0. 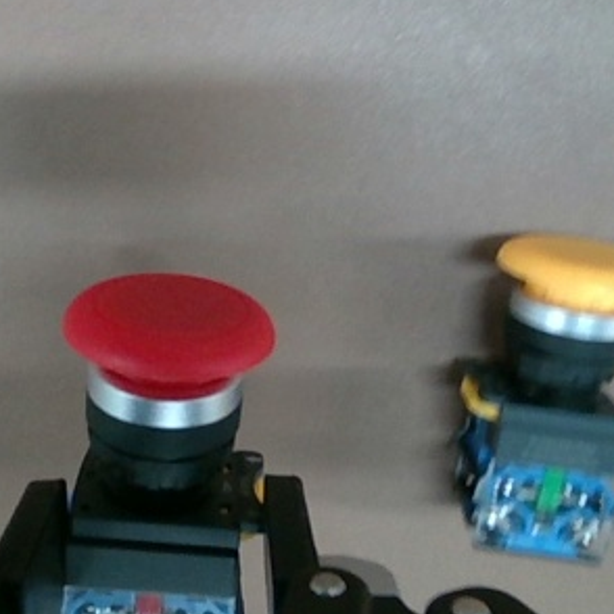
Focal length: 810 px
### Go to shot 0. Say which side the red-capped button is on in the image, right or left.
Left.

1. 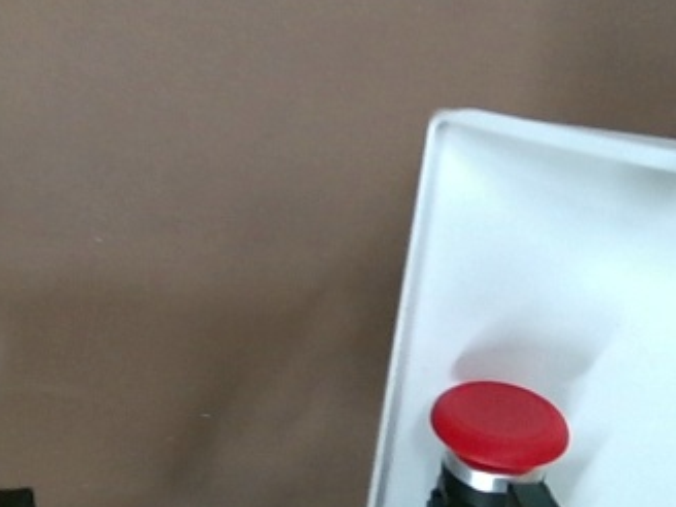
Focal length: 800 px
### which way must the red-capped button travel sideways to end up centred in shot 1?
Left.

